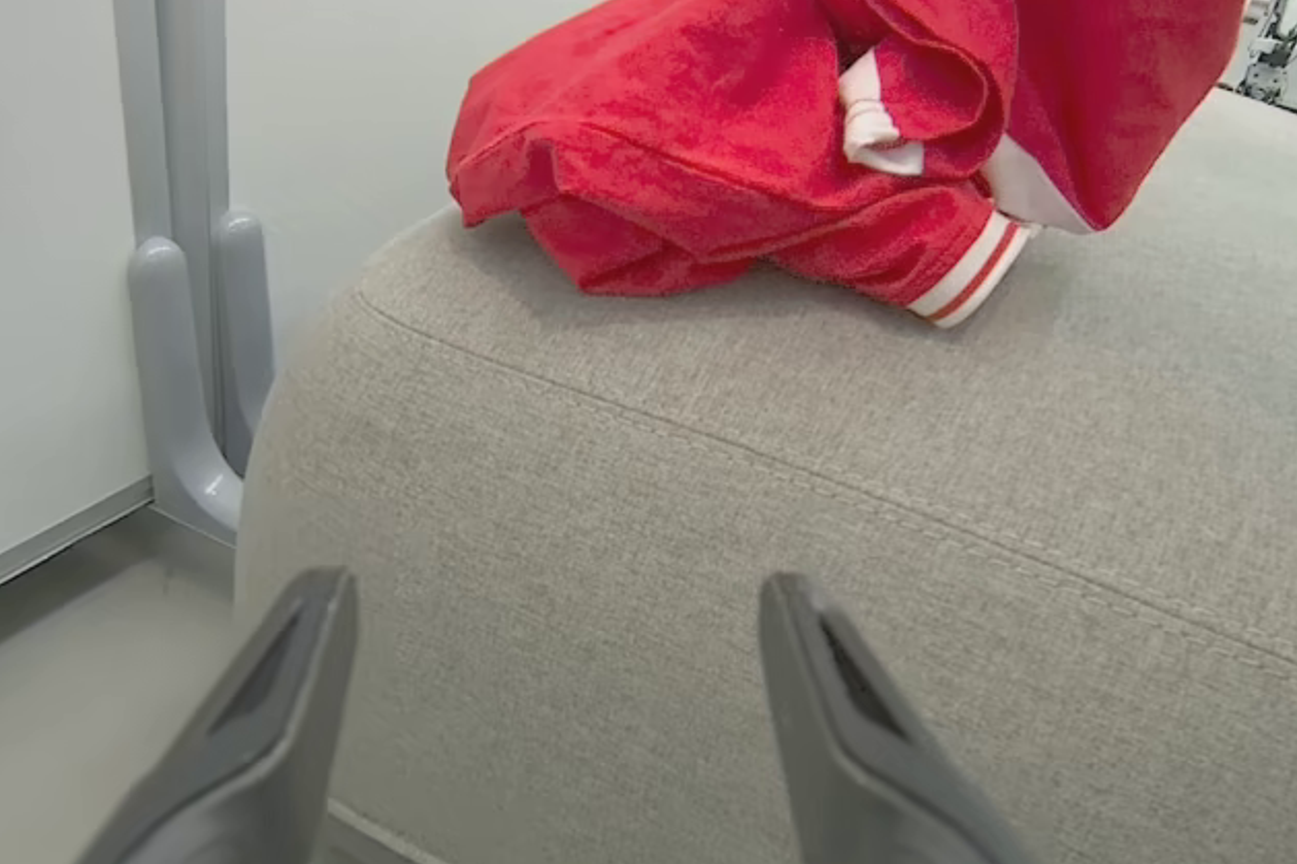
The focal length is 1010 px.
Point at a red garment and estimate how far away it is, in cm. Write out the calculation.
Position in the image: (933, 62)
Endpoints: (473, 81), (1215, 81)
Size in pixels = 1215 − 473 = 742 px
True size ≈ 24.3 cm
Distance from the camera = focal length × true size ÷ size in pixels = 1010 × 24.3 ÷ 742 = 33.1 cm
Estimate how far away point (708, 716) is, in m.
0.31
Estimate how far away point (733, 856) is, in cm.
33.1
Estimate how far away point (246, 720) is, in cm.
8.6
